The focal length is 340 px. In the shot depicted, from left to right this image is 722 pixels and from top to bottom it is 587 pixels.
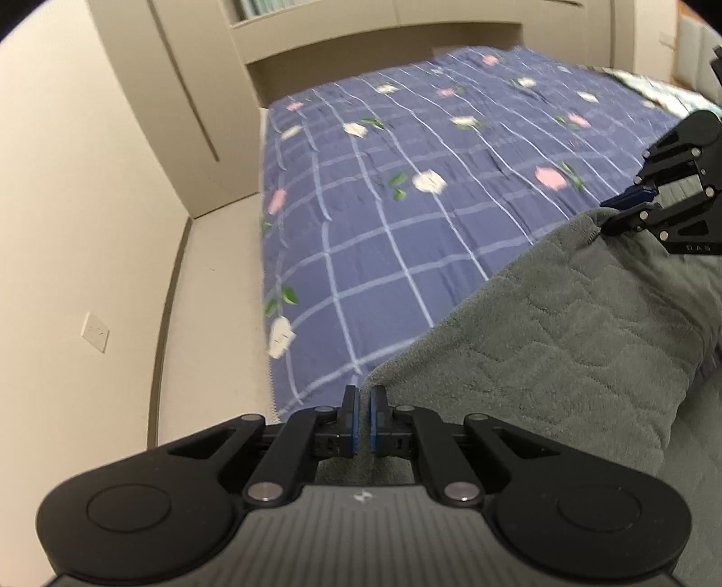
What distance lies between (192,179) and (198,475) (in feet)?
5.436

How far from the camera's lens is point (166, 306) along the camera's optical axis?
1123mm

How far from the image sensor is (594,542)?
3.7 cm

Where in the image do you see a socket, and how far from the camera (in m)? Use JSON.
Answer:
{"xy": [95, 332], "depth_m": 0.710}

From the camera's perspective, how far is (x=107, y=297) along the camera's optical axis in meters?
0.798

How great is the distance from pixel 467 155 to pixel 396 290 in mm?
271

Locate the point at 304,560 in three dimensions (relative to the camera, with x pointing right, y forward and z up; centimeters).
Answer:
(-0.9, 4.2, -3.9)

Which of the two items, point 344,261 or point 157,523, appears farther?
point 344,261

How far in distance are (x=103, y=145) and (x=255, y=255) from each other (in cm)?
78.0

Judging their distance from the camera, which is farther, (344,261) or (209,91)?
(209,91)

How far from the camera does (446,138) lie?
47.1cm

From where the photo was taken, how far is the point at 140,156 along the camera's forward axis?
3.545 feet

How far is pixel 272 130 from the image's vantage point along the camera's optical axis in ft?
2.266

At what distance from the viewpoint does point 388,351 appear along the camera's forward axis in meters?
0.259

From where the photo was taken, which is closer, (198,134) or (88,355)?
(88,355)

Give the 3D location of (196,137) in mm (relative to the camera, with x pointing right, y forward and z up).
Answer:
(-747, 1213, 787)

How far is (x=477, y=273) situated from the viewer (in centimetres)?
29.3

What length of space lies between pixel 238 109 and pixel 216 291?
2.623 feet
